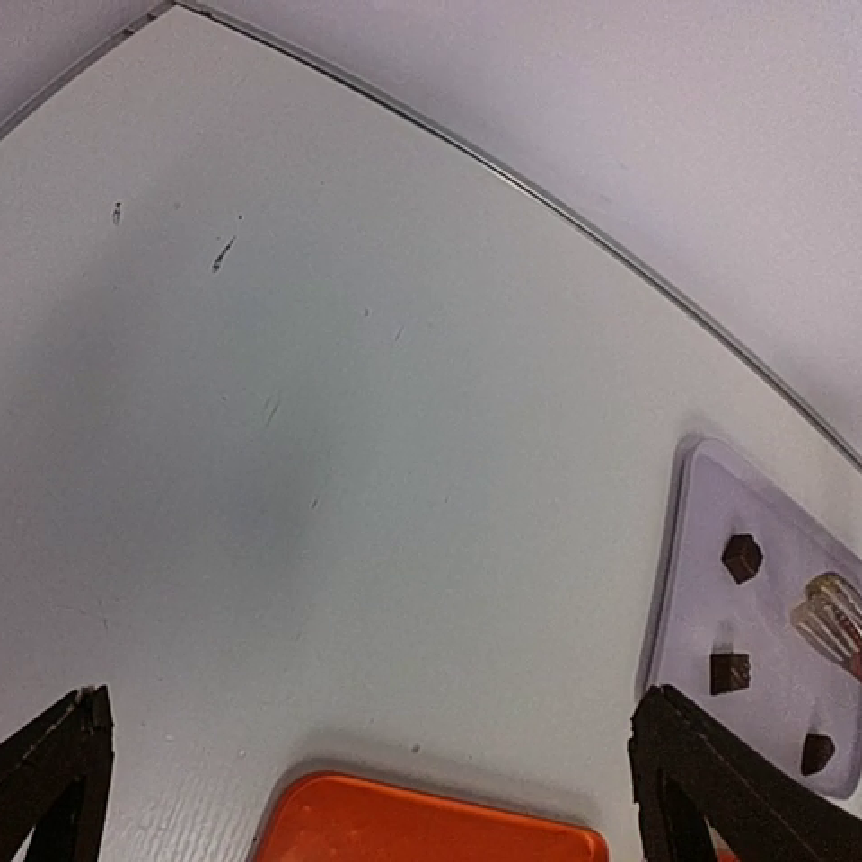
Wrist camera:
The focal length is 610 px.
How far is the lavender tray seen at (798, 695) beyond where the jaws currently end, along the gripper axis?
7 inches

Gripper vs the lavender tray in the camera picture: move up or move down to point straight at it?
down

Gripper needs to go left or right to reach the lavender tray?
right

